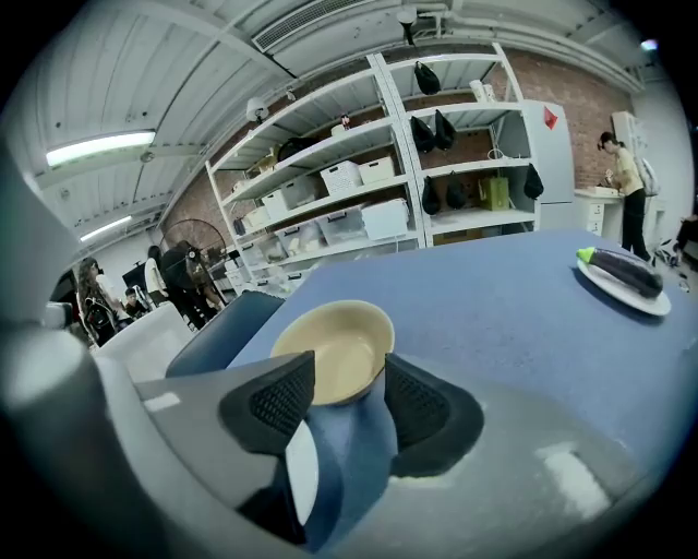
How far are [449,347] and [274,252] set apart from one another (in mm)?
1696

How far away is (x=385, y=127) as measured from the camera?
0.919 metres

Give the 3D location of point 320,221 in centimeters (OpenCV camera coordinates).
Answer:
(-24.8, -45.7, 136.5)

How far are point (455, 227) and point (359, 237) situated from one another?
2.530 ft

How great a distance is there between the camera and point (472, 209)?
4.258 ft

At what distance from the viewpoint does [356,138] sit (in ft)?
3.399

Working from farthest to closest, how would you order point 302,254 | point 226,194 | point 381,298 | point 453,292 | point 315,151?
point 226,194 > point 302,254 > point 315,151 > point 381,298 > point 453,292

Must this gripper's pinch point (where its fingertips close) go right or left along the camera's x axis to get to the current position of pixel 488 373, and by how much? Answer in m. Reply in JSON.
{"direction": "right", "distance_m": 0.129}

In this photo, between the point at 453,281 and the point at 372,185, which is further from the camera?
the point at 372,185

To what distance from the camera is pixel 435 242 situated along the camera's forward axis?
160.8 cm

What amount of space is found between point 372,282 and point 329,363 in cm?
18.1

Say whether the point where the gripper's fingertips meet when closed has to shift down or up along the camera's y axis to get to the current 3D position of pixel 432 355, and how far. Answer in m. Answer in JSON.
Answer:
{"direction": "down", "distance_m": 0.029}

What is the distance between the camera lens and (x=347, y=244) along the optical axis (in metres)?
1.387

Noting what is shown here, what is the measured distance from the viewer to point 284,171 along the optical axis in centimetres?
133.5

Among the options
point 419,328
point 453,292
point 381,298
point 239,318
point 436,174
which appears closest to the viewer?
point 419,328

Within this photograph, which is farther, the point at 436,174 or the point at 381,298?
the point at 436,174

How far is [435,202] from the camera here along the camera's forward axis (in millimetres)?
1008

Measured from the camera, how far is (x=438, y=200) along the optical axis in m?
1.005

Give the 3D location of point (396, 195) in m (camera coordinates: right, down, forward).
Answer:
(0.495, -0.819, 1.594)

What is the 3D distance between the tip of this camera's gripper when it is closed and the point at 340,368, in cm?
7.4

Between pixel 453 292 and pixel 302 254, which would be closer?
pixel 453 292

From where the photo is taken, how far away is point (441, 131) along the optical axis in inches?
30.03

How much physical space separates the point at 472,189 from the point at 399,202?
99.5cm

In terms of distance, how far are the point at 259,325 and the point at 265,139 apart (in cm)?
183.5

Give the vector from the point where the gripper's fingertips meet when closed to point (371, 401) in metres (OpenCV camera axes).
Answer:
(0.027, 0.059, 0.018)

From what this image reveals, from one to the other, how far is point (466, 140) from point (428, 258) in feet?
5.994

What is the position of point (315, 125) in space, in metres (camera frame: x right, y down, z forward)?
(-0.348, -1.559, 1.357)
